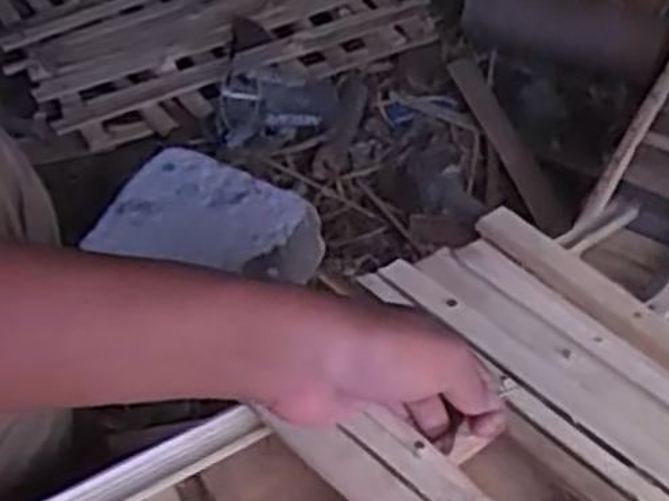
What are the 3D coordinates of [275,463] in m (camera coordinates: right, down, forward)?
(-0.033, 0.118, 0.561)

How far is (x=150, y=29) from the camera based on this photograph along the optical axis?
50.07 inches

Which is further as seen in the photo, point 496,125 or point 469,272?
point 496,125

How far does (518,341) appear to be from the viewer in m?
0.604

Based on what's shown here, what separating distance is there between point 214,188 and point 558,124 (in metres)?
0.481

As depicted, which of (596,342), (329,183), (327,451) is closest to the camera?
(327,451)

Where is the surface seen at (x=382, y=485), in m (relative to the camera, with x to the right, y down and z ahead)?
(0.025, 0.121, 0.520)

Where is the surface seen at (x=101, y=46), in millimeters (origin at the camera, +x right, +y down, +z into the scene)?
(-286, -250, 1265)

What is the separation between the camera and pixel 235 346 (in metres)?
0.442

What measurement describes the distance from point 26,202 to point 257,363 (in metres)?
0.173

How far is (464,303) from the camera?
620mm

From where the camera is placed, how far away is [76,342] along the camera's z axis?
16.96 inches

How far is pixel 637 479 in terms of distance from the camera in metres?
0.522

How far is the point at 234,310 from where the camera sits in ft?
1.427

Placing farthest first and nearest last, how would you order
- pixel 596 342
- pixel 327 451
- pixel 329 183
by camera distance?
pixel 329 183, pixel 596 342, pixel 327 451

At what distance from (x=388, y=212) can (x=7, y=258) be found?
75.7cm

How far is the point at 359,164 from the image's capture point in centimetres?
122.4

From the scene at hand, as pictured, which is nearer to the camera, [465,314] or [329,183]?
[465,314]

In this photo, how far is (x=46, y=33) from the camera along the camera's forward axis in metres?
1.267

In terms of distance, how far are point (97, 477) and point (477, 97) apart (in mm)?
881

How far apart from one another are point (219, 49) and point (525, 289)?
738 millimetres

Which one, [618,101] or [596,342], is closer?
[596,342]

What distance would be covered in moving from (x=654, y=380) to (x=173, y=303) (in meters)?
0.298
